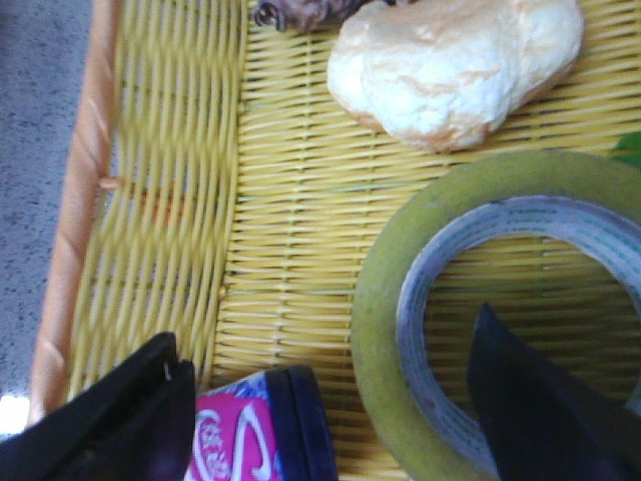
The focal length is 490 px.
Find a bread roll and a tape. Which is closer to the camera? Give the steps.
Bread roll: pixel (433, 72), depth ≈ 17.3 cm
Tape: pixel (579, 199), depth ≈ 14.8 cm
Compare the depths: 14.8 < 17.3
Closer to the camera: tape
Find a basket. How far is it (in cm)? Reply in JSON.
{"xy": [227, 199], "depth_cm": 24.1}
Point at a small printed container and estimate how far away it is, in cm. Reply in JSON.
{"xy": [261, 425], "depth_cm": 16.3}
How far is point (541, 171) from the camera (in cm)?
15.2
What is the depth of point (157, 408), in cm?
9.8
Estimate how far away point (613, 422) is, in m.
0.07
